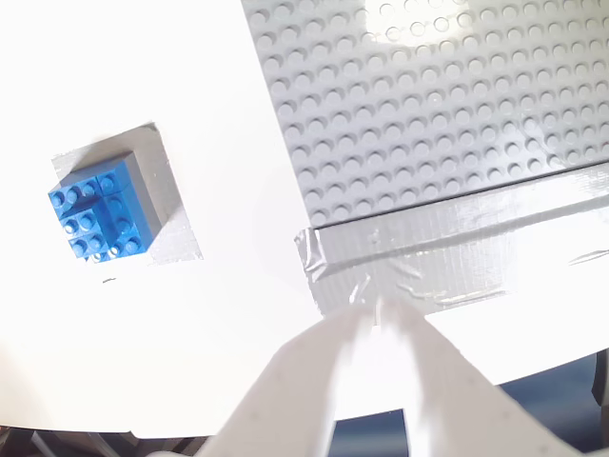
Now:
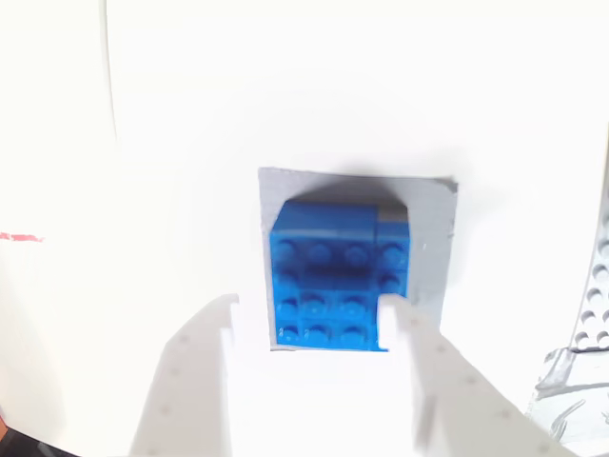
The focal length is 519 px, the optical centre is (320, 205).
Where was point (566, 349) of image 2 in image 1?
[309, 229]
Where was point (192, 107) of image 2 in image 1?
[11, 133]
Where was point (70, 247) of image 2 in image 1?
out of view
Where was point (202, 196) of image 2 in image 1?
[31, 187]
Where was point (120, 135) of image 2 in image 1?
out of view
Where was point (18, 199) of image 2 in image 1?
out of view
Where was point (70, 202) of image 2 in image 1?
out of view
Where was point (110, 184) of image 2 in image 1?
out of view
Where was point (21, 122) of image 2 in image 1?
out of view
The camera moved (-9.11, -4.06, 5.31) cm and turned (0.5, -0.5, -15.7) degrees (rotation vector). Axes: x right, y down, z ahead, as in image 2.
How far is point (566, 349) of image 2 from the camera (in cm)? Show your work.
In image 1: (309, 229)
Lens distortion: too large to triangulate
Depth by eye ≈ 15.4 cm
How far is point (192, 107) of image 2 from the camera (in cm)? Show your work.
In image 1: (11, 133)
Lens distortion: too large to triangulate
Depth by eye ≈ 14.5 cm
